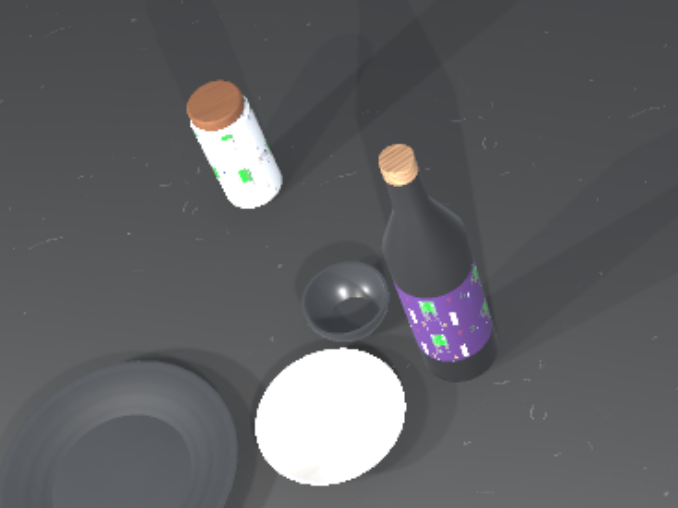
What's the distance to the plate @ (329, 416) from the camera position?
about 1.35 m
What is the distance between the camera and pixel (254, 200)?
about 1.52 m
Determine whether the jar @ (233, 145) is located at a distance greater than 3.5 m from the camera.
nope
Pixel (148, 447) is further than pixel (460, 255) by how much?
about 0.18 m
